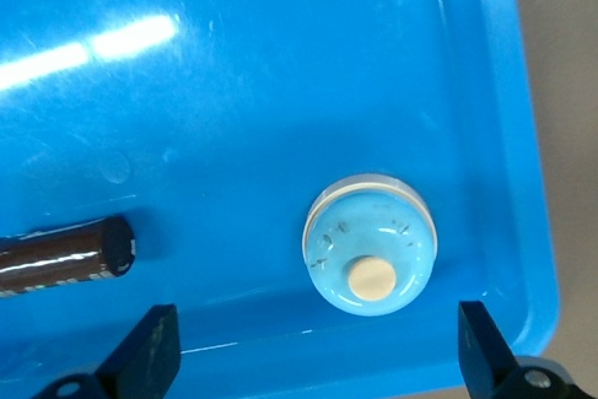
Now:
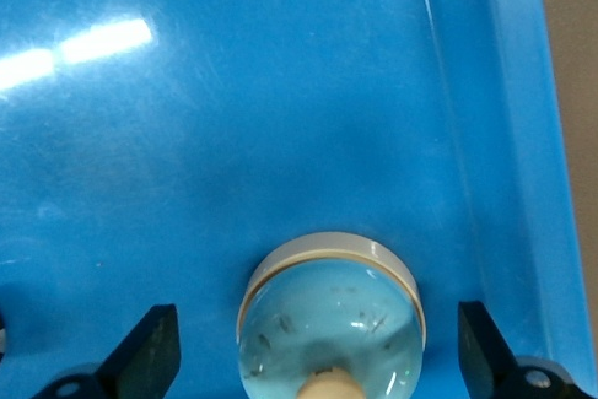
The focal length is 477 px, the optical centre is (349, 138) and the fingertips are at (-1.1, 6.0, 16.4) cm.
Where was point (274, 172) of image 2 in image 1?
[330, 130]
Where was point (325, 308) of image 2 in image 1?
[368, 217]
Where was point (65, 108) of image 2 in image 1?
[187, 81]
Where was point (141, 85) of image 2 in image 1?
[238, 65]
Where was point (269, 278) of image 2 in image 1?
[327, 202]
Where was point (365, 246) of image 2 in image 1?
[393, 182]
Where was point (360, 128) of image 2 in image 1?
[391, 100]
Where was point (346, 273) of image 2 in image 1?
[381, 197]
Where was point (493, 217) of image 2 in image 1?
[486, 179]
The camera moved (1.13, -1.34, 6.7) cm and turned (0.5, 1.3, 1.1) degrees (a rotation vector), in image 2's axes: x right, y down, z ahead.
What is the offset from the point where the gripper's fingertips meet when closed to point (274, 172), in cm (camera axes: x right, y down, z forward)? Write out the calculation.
In image 1: (330, 130)
Lens distortion: small
Without the rotation = (330, 130) rotated by (-0.5, -1.3, -1.1) degrees = (319, 135)
Parallax in x = 319 - 274 = 45 px
Pixels from centre = 319 - 349 = -30 px
Depth = (focal length · move right - pixels from centre · move ahead) / parallax = (477 · 1.13 - (-30) · 6.7) / 45 = (539.01 - (-201)) / 45 = 740.01 / 45 = 16.4 cm
Right of the camera = (x - centre x) · depth / focal length = (274 - 349) · 16.4 / 477 = -2.6 cm
Down from the camera = (y - centre y) · depth / focal length = (172 - 138) · 16.4 / 477 = 1.2 cm
From the fingertips = (right, down, depth) - fingertips = (-2.6, 1.2, 16.4) - (-1.1, 6.0, 16.4) = (-1.5, -4.8, 0.0) cm
Between the fingers? no
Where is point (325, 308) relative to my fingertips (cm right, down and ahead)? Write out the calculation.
In image 1: (368, 217)
Lens distortion: small
Without the rotation = (368, 217) rotated by (-0.5, -1.3, -1.1) degrees = (359, 221)
Parallax in y = 221 - 308 = -87 px
Pixels from centre = 221 - 138 = 83 px
Depth = (focal length · move down - pixels from centre · move ahead) / parallax = (477 · (-1.34) - 83 · 6.7) / (-87) = (-639.18 - 556.1) / (-87) = -1195.28 / (-87) = 13.7 cm
Right of the camera = (x - centre x) · depth / focal length = (325 - 349) · 13.7 / 477 = -0.7 cm
Down from the camera = (y - centre y) · depth / focal length = (308 - 138) · 13.7 / 477 = 4.9 cm
From the fingertips = (right, down, depth) - fingertips = (-0.7, 4.9, 13.7) - (-1.1, 6.0, 16.4) = (0.4, -1.1, -2.7) cm
Between the fingers? maybe
